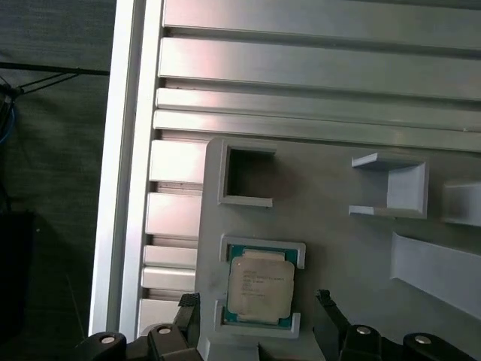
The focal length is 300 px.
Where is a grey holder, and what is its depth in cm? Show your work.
Position in the image: (408, 172)
Endpoints: (387, 215), (391, 153)
Apparent size = √((391 − 387)² + (215 − 153)²) = 62 px
True size ≈ 3.8 cm
Depth = focal length × true size ÷ apparent size = 300 × 3.8 ÷ 62 = 18.4 cm
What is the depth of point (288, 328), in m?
0.203
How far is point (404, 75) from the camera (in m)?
0.227
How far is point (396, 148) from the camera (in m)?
0.225
